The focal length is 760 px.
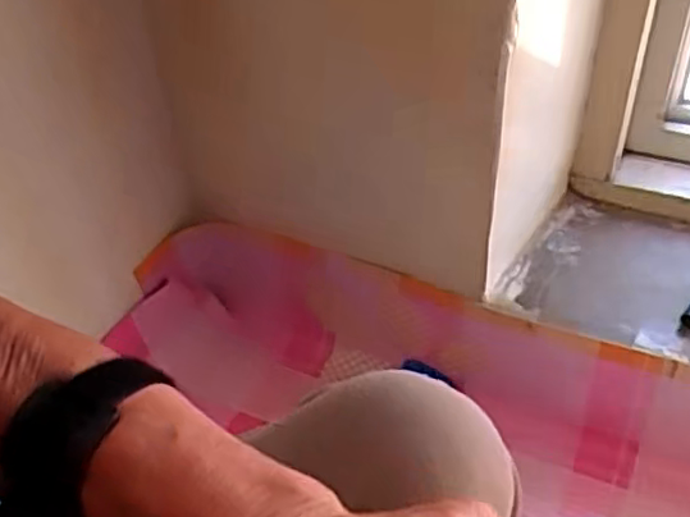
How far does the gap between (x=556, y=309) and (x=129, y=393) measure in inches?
21.73

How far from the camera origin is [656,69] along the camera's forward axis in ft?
2.84

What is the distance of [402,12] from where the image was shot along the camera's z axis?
73.9 centimetres

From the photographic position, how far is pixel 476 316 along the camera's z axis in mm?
787

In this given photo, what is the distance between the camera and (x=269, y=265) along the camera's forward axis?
875 millimetres

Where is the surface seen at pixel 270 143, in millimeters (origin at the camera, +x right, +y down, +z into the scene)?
(-94, -146, 966)

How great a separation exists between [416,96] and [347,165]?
5.56 inches

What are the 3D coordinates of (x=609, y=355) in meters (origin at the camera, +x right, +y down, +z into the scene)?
(0.257, 0.094, 0.727)

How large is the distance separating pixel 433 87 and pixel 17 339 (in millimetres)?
580

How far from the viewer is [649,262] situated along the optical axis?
2.704 feet

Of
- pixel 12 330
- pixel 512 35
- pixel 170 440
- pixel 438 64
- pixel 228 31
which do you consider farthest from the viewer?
pixel 228 31

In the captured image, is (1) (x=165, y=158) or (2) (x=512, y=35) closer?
(2) (x=512, y=35)

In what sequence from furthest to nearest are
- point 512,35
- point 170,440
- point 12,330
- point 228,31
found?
point 228,31
point 512,35
point 12,330
point 170,440

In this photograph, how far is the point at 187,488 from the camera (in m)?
0.26

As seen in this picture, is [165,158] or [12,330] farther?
[165,158]

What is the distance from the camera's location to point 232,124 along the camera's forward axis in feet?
3.16

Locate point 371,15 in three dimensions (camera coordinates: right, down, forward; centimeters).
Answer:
(2.7, -24.5, 76.3)

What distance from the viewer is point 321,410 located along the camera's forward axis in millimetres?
357

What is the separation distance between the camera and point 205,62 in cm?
89.5

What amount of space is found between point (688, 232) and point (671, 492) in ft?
0.94

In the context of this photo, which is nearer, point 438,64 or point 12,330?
point 12,330

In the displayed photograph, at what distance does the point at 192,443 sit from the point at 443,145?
24.03 inches

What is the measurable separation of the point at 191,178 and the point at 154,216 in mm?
73
